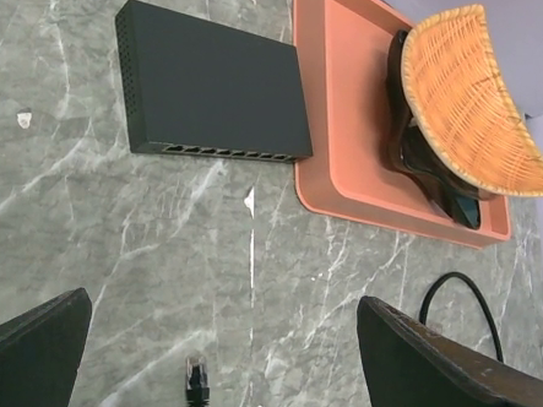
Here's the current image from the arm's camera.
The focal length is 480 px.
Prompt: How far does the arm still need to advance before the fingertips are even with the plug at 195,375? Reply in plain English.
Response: Along the tool axis, the plug at 195,375 sits beyond the tool tip by 5.9 cm.

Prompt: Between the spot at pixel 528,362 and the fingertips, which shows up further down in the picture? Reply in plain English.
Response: The spot at pixel 528,362 is further down in the picture.

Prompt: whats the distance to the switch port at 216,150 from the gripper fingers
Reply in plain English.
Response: The Euclidean distance from the gripper fingertips to the switch port at 216,150 is 21.8 cm.

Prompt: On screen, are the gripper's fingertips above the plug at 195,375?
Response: Yes.

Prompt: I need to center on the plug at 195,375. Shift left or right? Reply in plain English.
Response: To line up with the plug at 195,375, the gripper must shift left.

